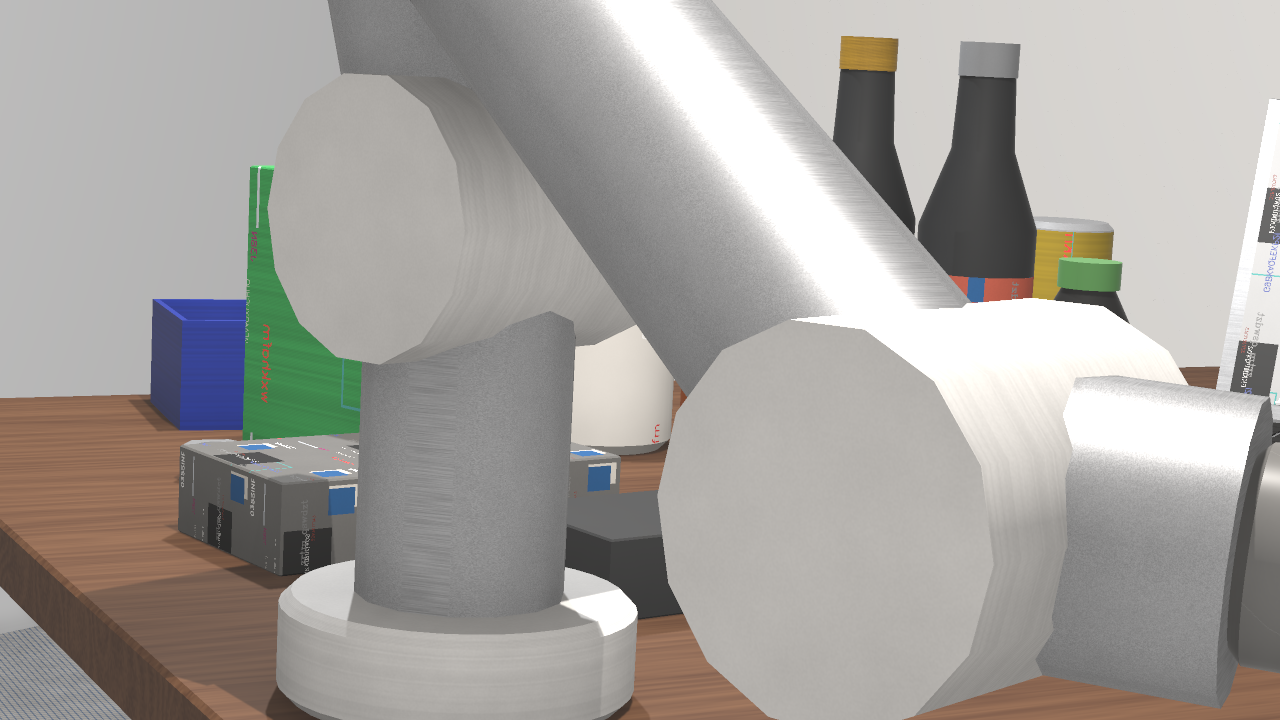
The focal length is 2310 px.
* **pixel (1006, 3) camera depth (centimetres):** 391
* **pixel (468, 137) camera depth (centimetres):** 71
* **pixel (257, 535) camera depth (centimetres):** 95
